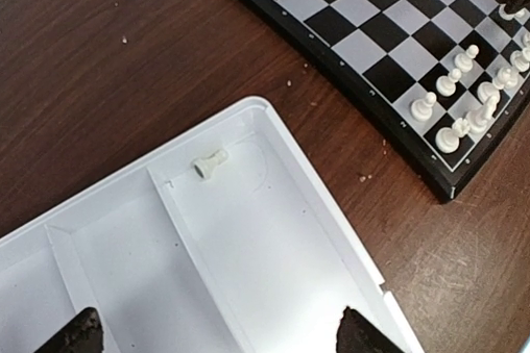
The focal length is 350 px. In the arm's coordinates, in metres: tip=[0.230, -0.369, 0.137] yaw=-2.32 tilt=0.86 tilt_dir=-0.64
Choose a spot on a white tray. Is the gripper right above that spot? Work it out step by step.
White tray: pixel (220, 281)
Spot straight below the gripper: (243, 313)
Gap right in the picture ≈ -0.015 m
Gap up in the picture ≈ 0.020 m
Picture right, in the arm's axes = (cos(yaw), sin(yaw)) = (cos(-2.32), sin(-2.32)) = (-0.681, -0.732)
Picture up, in the arm's axes = (-sin(yaw), cos(yaw)) = (0.732, -0.681)
Move = gap right × picture right + gap up × picture up = -0.015 × (-0.681, -0.732) + 0.020 × (0.732, -0.681) = (0.025, -0.003) m
New position = tip + move = (0.230, -0.369) + (0.025, -0.003) = (0.255, -0.372) m
Length of the move = √(0.025² + (-0.003)²) = 0.025 m
Lined up (within 0.02 m)? 0.025 ≥ 0.02, so no
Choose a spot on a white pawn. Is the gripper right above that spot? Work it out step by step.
White pawn: pixel (422, 106)
Spot straight below the gripper: (243, 313)
Gap right in the picture ≈ 0.127 m
Gap up in the picture ≈ 0.125 m
Picture right, in the arm's axes = (cos(yaw), sin(yaw)) = (cos(-2.32), sin(-2.32)) = (-0.681, -0.732)
Picture up, in the arm's axes = (-sin(yaw), cos(yaw)) = (0.732, -0.681)
Move = gap right × picture right + gap up × picture up = 0.127 × (-0.681, -0.732) + 0.125 × (0.732, -0.681) = (0.005, -0.178) m
New position = tip + move = (0.230, -0.369) + (0.005, -0.178) = (0.235, -0.547) m
Length of the move = √(0.005² + (-0.178)²) = 0.178 m
Lined up (within 0.02 m)? 0.178 ≥ 0.02, so no
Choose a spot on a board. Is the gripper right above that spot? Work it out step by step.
Board: pixel (382, 18)
Spot straight below the gripper: (243, 313)
Gap right in the picture ≈ 0.121 m
Gap up in the picture ≈ 0.214 m
Picture right, in the arm's axes = (cos(yaw), sin(yaw)) = (cos(-2.32), sin(-2.32)) = (-0.681, -0.732)
Picture up, in the arm's axes = (-sin(yaw), cos(yaw)) = (0.732, -0.681)
Move = gap right × picture right + gap up × picture up = 0.121 × (-0.681, -0.732) + 0.214 × (0.732, -0.681) = (0.074, -0.234) m
New position = tip + move = (0.230, -0.369) + (0.074, -0.234) = (0.304, -0.603) m
Length of the move = √(0.074² + (-0.234)²) = 0.245 m
Lined up (within 0.02 m)? 0.245 ≥ 0.02, so no
